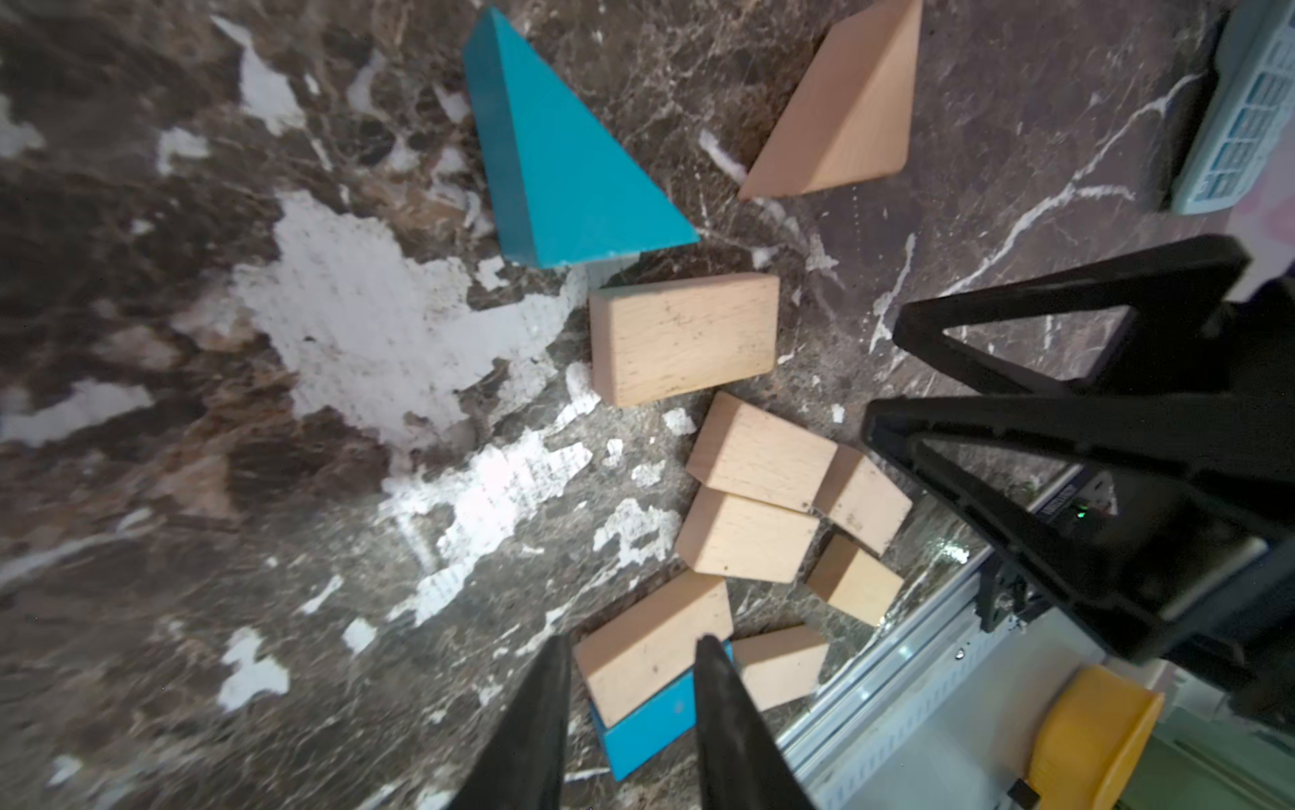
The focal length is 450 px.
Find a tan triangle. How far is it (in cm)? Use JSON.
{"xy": [838, 139], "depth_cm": 11.7}
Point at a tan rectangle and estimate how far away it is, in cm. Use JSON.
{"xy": [641, 651], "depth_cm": 16.1}
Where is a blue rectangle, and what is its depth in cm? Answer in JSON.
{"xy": [663, 718], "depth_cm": 17.8}
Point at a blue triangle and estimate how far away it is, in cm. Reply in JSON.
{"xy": [577, 204], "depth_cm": 9.0}
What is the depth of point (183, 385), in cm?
9.2
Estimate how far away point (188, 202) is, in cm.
8.5
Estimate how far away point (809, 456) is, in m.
0.17
